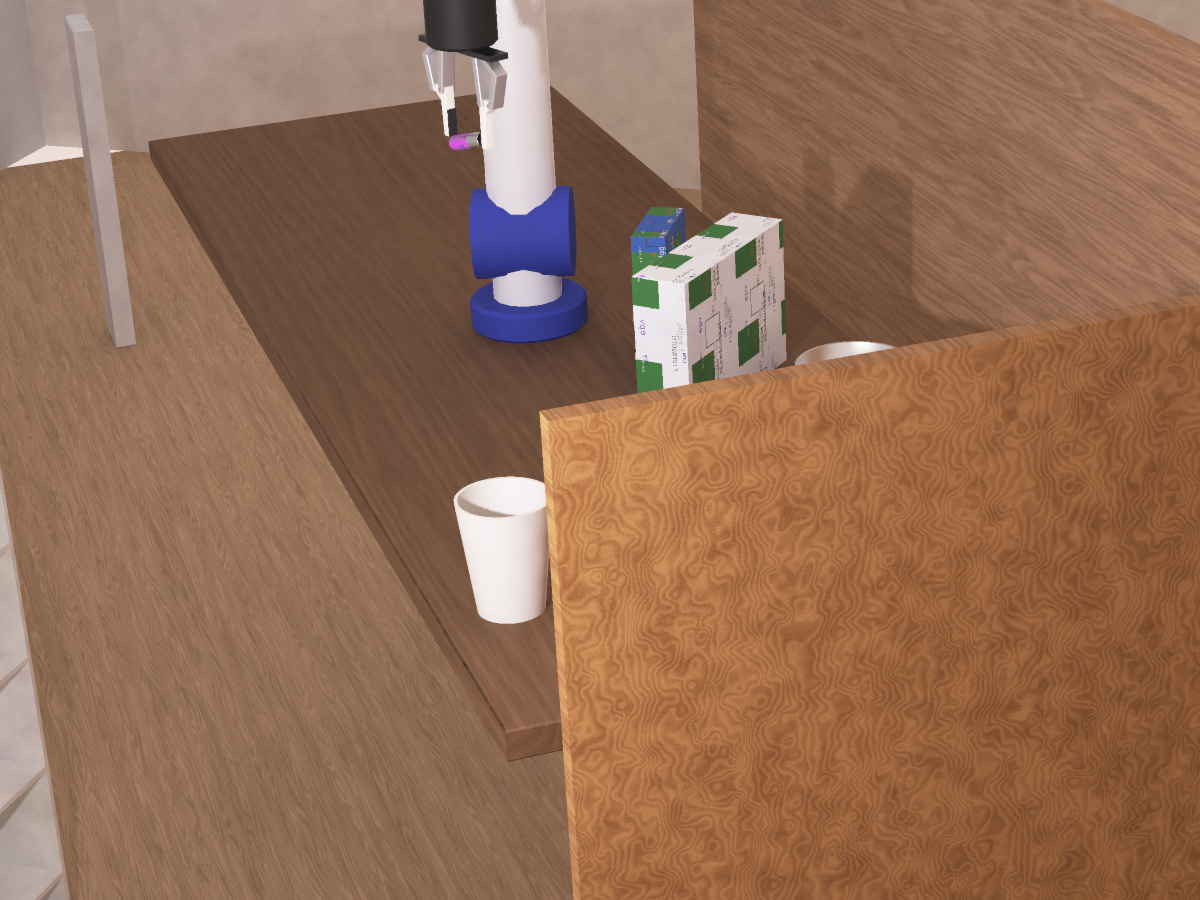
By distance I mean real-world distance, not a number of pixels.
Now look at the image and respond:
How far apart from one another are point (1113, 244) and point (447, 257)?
0.852 meters

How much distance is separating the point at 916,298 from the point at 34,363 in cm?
265.0

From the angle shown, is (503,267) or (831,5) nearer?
(503,267)

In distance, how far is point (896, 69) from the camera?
325.9cm

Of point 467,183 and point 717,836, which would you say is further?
point 467,183

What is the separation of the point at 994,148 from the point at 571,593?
4.383 ft

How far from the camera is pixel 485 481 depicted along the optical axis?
2.353m

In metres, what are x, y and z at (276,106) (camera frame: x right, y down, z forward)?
(-0.808, -0.858, 6.591)

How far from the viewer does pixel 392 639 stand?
13.957 feet

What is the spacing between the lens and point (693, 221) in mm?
3302

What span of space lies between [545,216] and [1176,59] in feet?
2.347

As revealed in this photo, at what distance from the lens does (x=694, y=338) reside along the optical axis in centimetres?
267.1

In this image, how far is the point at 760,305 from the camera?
2787 mm

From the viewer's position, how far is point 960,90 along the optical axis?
3.090m

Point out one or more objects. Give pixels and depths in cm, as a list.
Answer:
- cup (505, 546): 229.4 cm

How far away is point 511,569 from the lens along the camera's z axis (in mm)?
2307

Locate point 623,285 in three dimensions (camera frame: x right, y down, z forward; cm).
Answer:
(2.8, -19.4, 310.6)

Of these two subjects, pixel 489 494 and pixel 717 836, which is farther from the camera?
pixel 489 494
